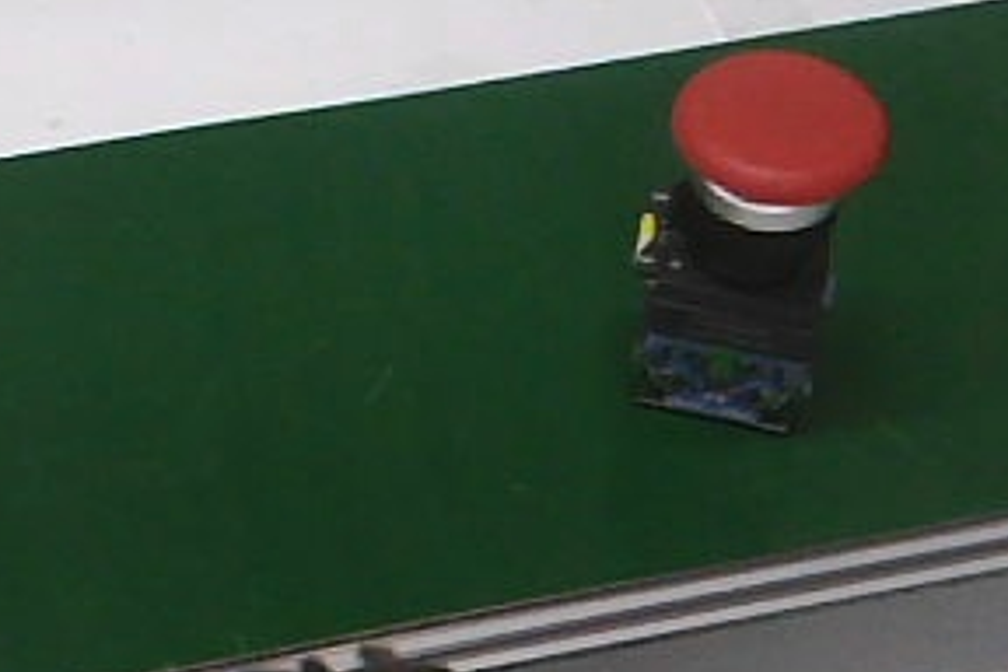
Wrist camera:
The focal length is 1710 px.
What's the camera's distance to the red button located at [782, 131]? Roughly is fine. It's roughly 32 cm from the lens.
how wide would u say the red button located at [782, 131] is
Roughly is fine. Somewhere near 4 cm.
